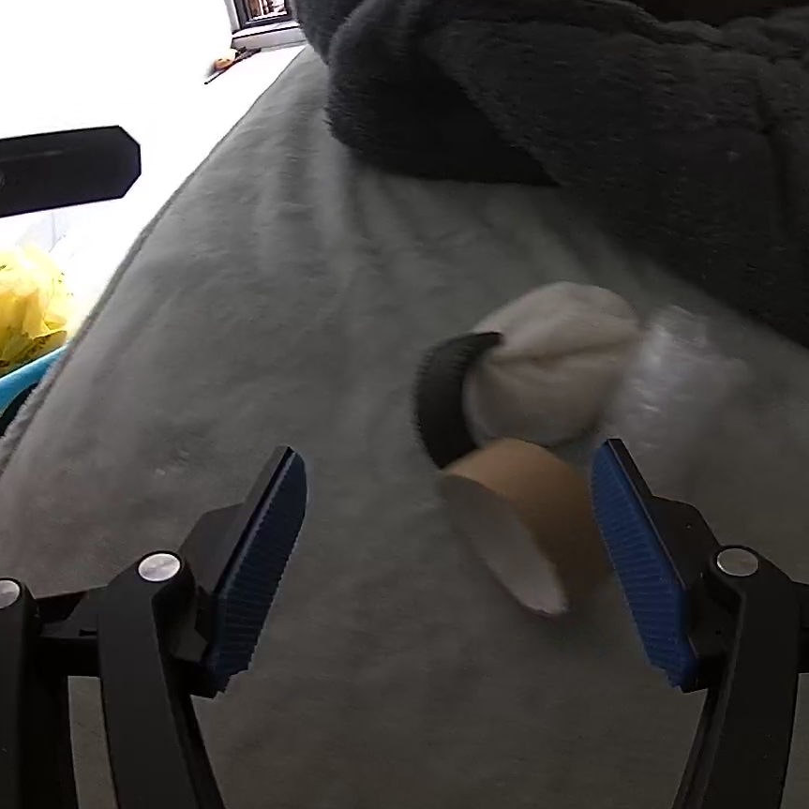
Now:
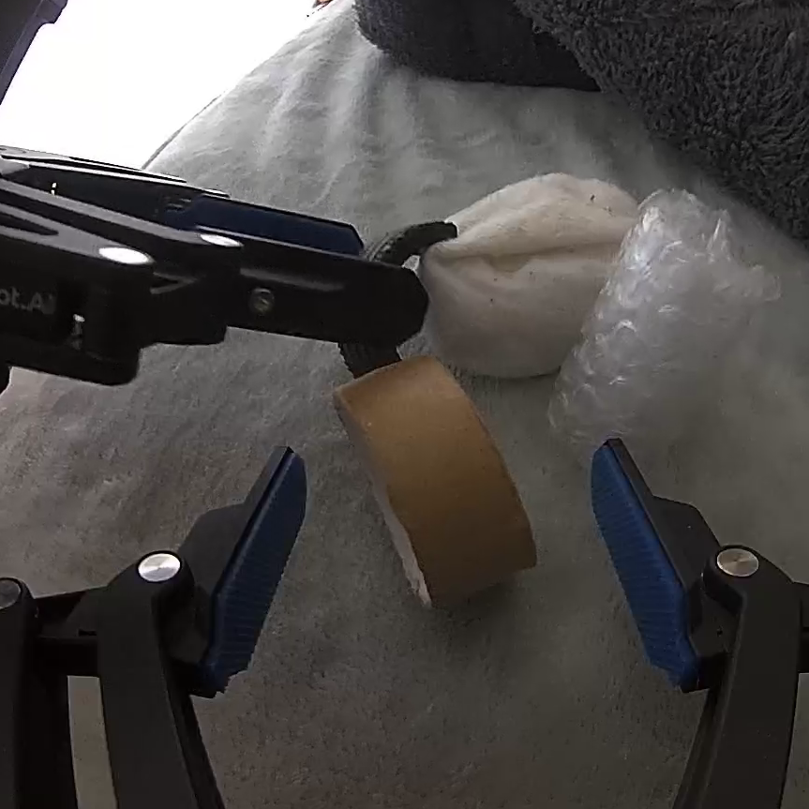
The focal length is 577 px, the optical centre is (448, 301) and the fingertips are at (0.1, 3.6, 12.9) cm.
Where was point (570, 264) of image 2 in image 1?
[596, 360]
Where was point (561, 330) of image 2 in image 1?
[587, 408]
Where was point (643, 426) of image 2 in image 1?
[657, 471]
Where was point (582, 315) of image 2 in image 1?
[605, 397]
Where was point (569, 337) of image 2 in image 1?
[594, 412]
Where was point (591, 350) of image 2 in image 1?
[621, 424]
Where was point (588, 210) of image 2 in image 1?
[604, 317]
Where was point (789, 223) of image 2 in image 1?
[728, 298]
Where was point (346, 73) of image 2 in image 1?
[318, 172]
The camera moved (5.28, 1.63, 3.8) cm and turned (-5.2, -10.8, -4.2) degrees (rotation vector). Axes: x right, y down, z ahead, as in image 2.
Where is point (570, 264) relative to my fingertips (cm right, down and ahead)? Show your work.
In image 1: (596, 360)
Lens distortion: small
With the camera's turn undone = (596, 360) rotated by (5.2, 10.8, 4.2) degrees = (715, 325)
Disparity in x = 715 - 570 = 145 px
Pixels from centre = 715 - 448 = 267 px
Depth = (focal length * move right - pixels from centre * move ahead) / disparity = (577 * 5.28 - 267 * 3.8) / 145 = (3046.56 - 1014.6) / 145 = 2031.96 / 145 = 14.0 cm
Right of the camera = (x - centre x) * depth / focal length = (570 - 448) * 14.0 / 577 = 3.0 cm
Down from the camera = (y - centre y) * depth / focal length = (264 - 301) * 14.0 / 577 = -0.9 cm
Offset = (right, down, depth) - fingertips = (3.0, -0.9, 14.0) - (0.1, 3.6, 12.9) = (2.9, -4.5, 1.1) cm
Between the fingers? no
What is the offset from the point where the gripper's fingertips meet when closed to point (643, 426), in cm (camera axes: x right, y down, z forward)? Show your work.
In image 1: (657, 471)
Lens distortion: too large to triangulate
Estimated depth ~ 11.2 cm
Right of the camera ~ 4.0 cm
Down from the camera ~ 2.6 cm
Offset = (right, down, depth) - fingertips = (4.0, 2.6, 11.2) - (0.1, 3.6, 12.9) = (3.9, -1.0, -1.7) cm
Between the fingers? maybe
